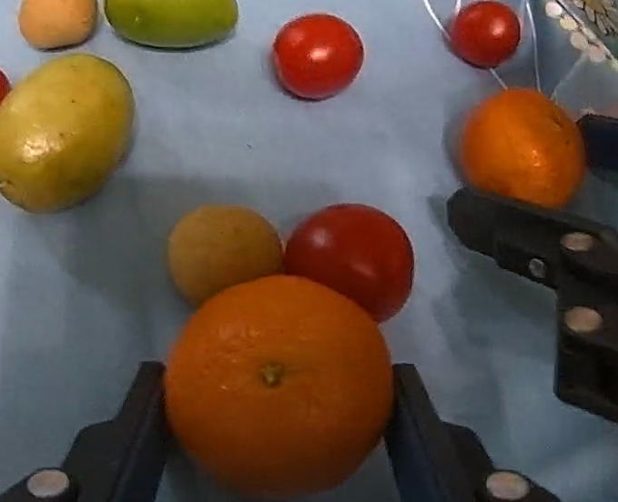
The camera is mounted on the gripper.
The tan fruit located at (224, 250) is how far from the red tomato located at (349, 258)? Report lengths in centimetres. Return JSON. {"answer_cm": 2.9}
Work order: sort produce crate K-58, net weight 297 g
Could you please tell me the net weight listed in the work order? 297 g
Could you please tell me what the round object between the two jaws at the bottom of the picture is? It is an orange citrus fruit, such as an orange or a mandarin.
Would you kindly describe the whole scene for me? Several round and oval fruits and tomatoes are spread out on a pale blue-grey cloth. A dark gripper at the bottom is around a big orange fruit, and another dark gripper-like device reaches in from the right beside a smaller one. Part of a patterned surface shows in the top right corner.
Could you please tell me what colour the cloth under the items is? The cloth is a light greyish blue.
